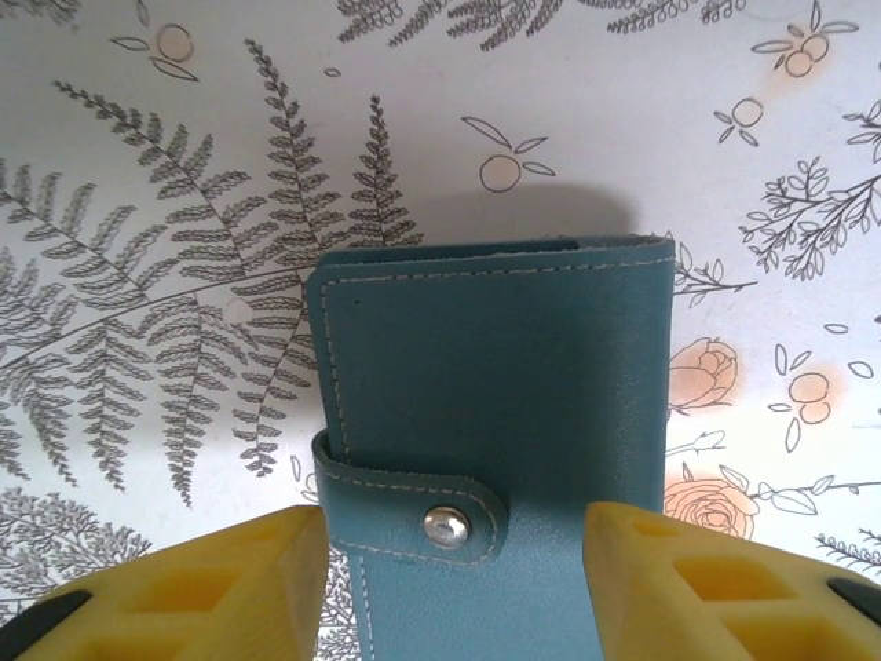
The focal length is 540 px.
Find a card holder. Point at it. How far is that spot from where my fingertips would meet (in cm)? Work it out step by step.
Where the fingertips would meet: pixel (455, 527), depth ≈ 9.4 cm
Card holder: pixel (493, 372), depth ≈ 10.1 cm
Ahead = object depth - fingertip depth = 10.1 - 9.4 = 0.7 cm
Right of the fingertips ≈ 0.7 cm
Down from the fingertips ≈ -2.7 cm
Total distance = √(ahead² + right² + down²) = √(0.7² + 0.7² + (-2.7)²) = 2.9 cm
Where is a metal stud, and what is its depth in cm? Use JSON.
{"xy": [445, 523], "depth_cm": 10.6}
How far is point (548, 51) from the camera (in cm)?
10.9
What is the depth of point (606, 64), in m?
0.11
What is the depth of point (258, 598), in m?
0.06
